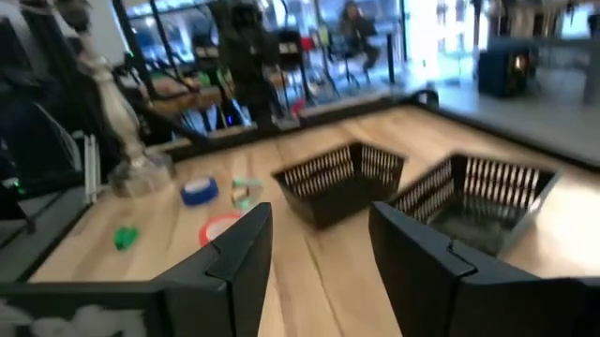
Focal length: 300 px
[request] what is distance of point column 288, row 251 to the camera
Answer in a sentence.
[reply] Point column 288, row 251 has a depth from the camera of 35.7 cm.
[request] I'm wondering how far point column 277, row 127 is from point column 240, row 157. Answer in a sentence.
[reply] In the real scene, point column 240, row 157 and point column 277, row 127 are separated by 12.6 cm, point to point.
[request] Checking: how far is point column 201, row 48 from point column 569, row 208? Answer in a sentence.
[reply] A straight line from point column 201, row 48 to point column 569, row 208 would be 53.4 cm long.
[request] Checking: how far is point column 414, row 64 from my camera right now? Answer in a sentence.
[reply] Point column 414, row 64 has a depth from the camera of 390.0 cm.
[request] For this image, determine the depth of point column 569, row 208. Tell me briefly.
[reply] Point column 569, row 208 is at a depth of 33.1 cm.
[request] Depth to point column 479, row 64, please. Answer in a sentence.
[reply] By my estimate, point column 479, row 64 is 317.7 cm from the camera.
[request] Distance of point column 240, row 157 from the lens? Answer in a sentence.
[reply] The camera sees point column 240, row 157 at a depth of 66.9 cm.
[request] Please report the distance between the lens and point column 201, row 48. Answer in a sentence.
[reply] Seen from the camera, point column 201, row 48 lies at a depth of 48.7 cm.
